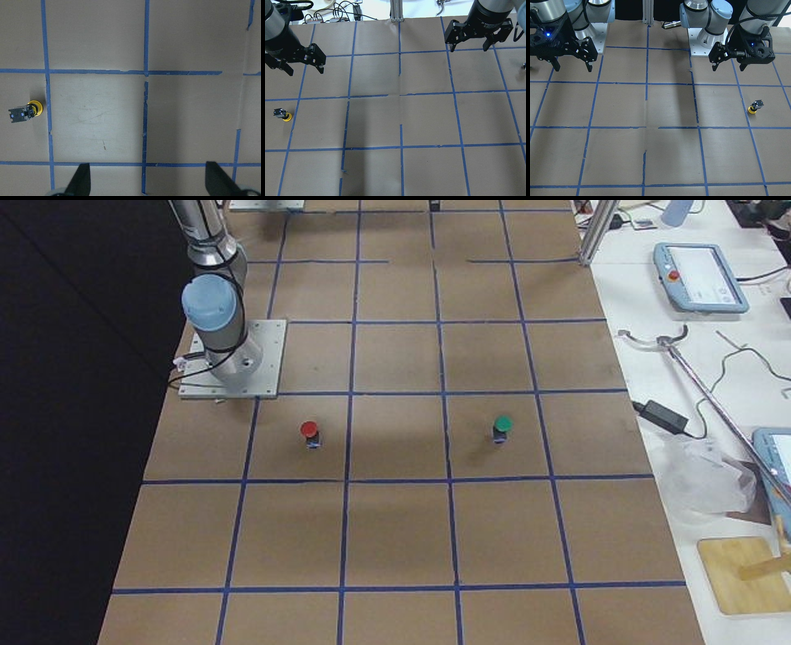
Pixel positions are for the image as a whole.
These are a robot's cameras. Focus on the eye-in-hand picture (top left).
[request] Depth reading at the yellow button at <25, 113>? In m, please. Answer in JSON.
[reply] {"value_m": 0.399}
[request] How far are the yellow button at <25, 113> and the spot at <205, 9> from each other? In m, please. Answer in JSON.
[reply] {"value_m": 0.464}
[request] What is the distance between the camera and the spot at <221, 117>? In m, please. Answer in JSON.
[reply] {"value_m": 0.478}
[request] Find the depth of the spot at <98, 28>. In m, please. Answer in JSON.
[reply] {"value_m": 0.442}
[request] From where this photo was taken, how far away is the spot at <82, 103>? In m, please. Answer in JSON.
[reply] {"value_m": 0.470}
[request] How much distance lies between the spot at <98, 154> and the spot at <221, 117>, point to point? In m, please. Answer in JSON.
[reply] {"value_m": 0.328}
